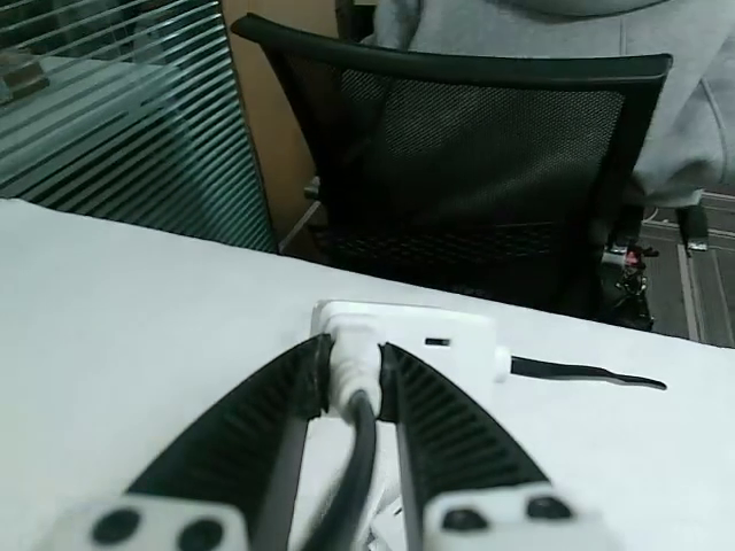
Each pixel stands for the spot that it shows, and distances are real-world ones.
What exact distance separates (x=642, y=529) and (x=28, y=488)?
414mm

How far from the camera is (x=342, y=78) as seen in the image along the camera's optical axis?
53.7 centimetres

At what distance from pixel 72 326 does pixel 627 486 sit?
475 millimetres

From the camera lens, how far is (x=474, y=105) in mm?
499

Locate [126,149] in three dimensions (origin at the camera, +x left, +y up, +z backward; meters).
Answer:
(0.423, 0.214, -0.948)

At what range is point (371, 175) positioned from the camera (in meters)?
0.622

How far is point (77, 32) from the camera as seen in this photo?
82.4 cm

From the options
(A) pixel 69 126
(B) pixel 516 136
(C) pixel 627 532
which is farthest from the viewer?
(A) pixel 69 126

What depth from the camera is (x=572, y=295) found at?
707 mm

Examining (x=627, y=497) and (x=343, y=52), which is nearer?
(x=627, y=497)

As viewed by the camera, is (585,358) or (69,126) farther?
(69,126)

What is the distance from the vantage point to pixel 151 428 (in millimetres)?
402

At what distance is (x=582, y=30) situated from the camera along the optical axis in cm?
58.1

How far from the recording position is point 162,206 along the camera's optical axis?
41.55 inches

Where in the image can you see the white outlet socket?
(448, 338)

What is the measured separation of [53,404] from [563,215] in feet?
1.775

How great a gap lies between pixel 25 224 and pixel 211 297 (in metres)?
0.289

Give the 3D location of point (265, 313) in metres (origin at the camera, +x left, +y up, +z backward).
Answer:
(0.088, -0.042, -0.484)

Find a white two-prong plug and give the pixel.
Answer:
(347,365)
